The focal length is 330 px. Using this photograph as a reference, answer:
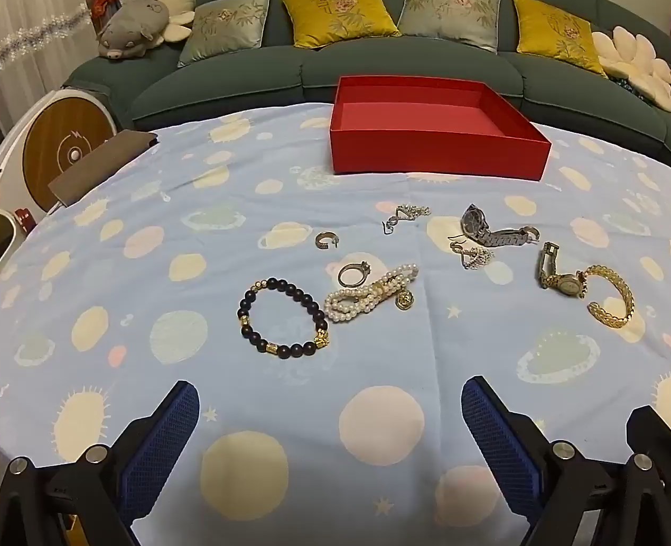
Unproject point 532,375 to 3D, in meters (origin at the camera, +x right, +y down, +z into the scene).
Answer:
(0.123, 0.062, 0.171)

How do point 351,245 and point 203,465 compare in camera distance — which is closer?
point 203,465

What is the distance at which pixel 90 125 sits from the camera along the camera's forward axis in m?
0.87

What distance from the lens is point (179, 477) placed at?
146 millimetres

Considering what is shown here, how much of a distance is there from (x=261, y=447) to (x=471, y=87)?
0.56 meters

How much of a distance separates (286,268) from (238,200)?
4.71 inches

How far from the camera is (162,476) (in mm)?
73

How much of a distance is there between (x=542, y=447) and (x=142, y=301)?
279 mm

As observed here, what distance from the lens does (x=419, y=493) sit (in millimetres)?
135

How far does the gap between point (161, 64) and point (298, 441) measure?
1586 mm

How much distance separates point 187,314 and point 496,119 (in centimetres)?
47.7

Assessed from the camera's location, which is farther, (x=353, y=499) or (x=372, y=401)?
(x=372, y=401)

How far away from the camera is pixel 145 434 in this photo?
7.3 cm

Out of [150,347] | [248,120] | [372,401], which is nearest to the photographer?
[372,401]

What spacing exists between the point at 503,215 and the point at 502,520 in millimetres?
250

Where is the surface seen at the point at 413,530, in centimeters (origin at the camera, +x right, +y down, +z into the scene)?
(3.9, 12.6, 12.1)

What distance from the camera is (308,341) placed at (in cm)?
20.0

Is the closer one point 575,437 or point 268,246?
point 575,437

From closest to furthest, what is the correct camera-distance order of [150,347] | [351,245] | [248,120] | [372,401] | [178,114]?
[372,401], [150,347], [351,245], [248,120], [178,114]

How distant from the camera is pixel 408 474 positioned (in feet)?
0.47

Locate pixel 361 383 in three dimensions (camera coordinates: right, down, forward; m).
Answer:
(0.015, 0.064, 0.182)

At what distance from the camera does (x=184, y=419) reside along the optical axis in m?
0.10

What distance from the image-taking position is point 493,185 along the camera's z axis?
0.31 m
